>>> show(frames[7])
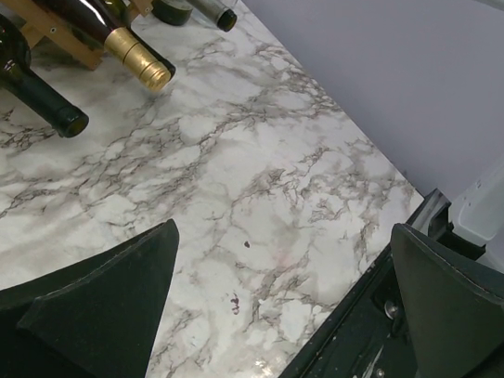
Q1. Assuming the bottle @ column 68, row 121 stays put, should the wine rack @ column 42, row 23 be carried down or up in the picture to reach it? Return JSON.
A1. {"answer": "down"}

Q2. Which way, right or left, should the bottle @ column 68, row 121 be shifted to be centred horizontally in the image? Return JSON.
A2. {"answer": "right"}

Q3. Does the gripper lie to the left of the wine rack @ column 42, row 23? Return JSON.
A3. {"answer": false}

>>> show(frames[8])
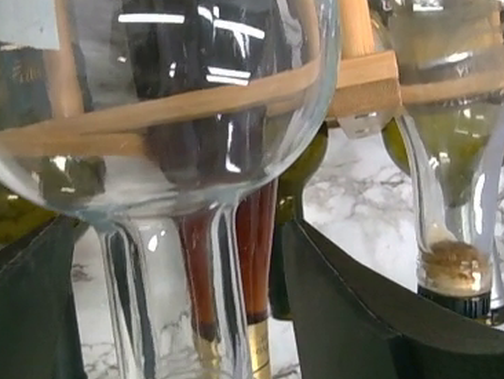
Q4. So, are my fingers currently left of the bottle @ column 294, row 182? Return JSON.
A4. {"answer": true}

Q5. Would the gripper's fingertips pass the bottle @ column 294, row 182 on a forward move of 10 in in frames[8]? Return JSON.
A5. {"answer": true}

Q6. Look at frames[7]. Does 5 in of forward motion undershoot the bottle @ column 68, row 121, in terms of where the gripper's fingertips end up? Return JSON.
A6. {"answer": true}

